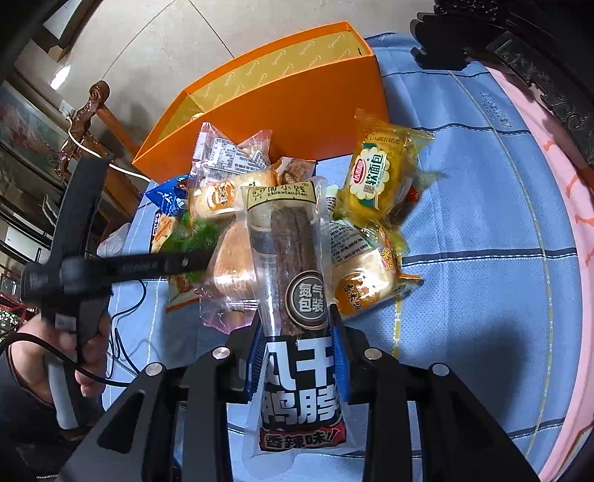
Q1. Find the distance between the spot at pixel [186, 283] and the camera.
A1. 9.0 inches

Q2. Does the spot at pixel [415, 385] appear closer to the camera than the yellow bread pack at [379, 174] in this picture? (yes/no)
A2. Yes

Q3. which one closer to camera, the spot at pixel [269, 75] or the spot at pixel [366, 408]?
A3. The spot at pixel [366, 408]

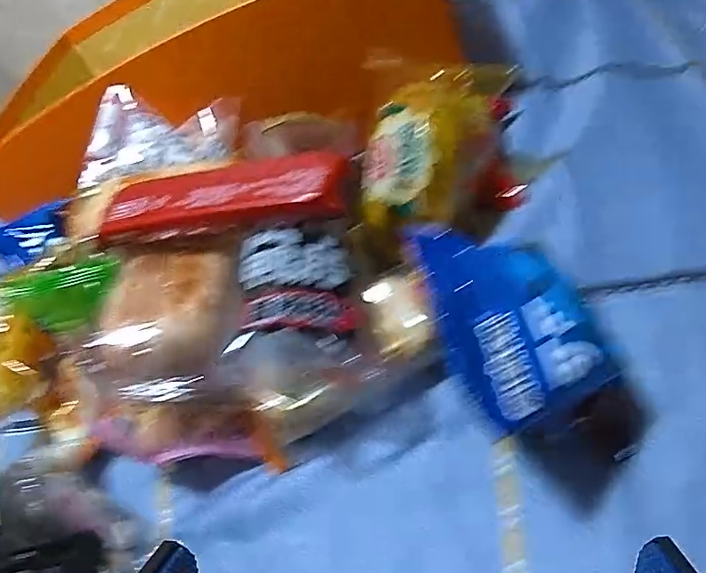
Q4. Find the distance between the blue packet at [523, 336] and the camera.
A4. 5.7 inches

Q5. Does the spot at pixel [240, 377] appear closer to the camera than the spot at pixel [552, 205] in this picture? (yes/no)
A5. Yes

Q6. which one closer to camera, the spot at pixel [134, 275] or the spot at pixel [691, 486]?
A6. The spot at pixel [691, 486]

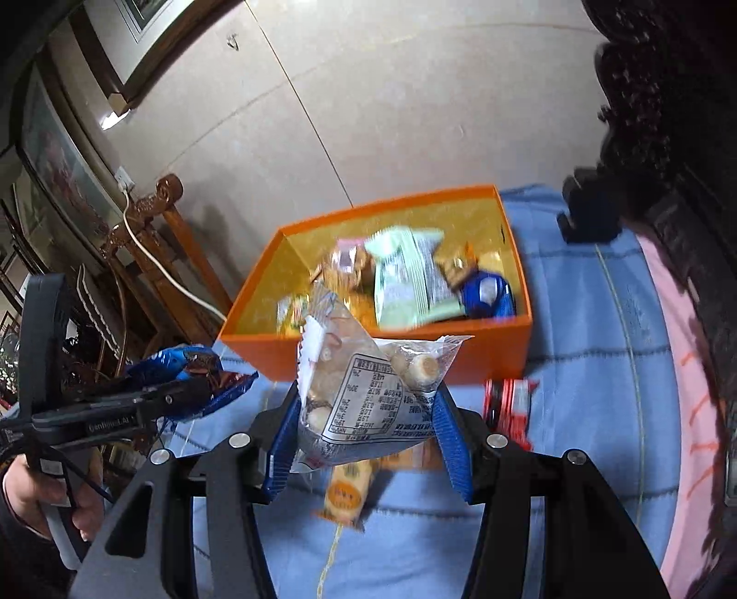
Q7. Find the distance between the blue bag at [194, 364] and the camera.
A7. 7.2 inches

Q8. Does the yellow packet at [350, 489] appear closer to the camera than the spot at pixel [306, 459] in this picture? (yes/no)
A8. No

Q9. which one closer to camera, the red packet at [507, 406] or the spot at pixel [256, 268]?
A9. The red packet at [507, 406]

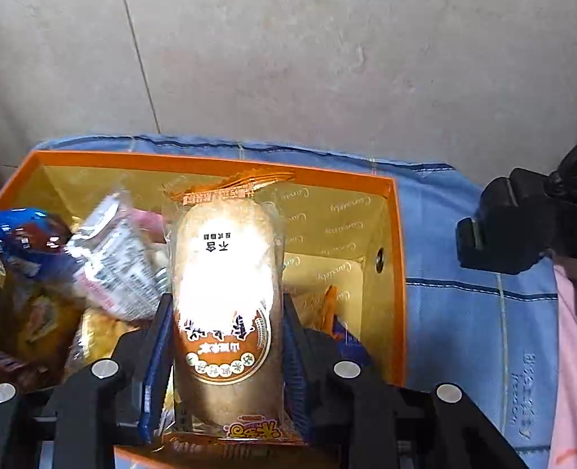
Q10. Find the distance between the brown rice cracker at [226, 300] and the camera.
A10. 4.0 inches

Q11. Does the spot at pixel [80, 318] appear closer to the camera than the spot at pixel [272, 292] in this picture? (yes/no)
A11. No

